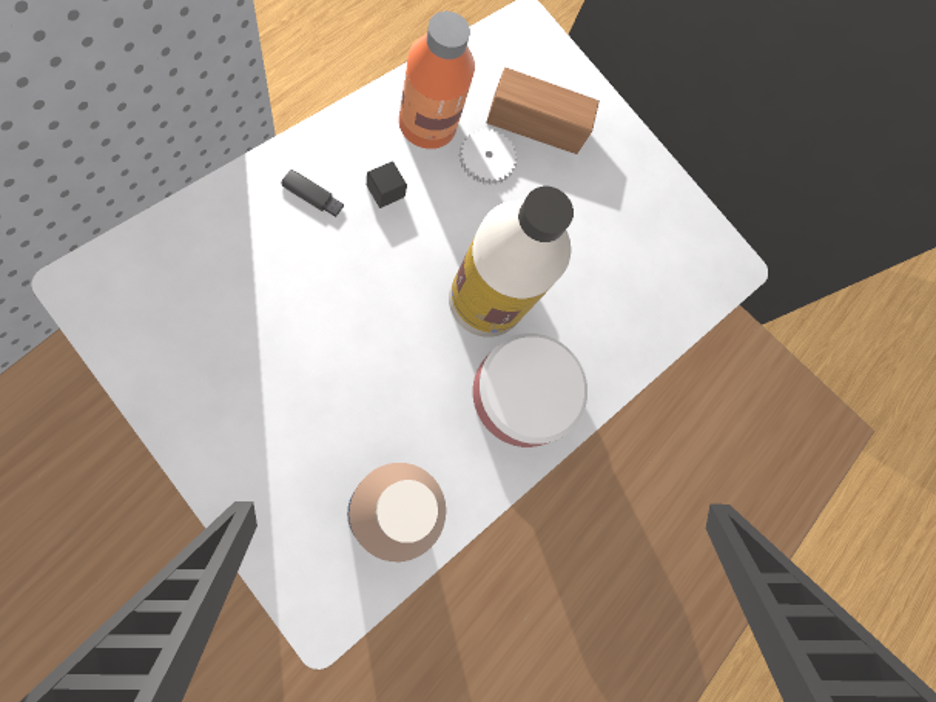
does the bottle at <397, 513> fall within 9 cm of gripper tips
no
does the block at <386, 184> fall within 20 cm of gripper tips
no
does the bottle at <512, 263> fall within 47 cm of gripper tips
yes
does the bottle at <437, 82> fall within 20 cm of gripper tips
no
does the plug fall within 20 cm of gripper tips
no
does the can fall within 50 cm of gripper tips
yes
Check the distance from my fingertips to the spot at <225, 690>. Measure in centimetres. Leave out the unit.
39.0
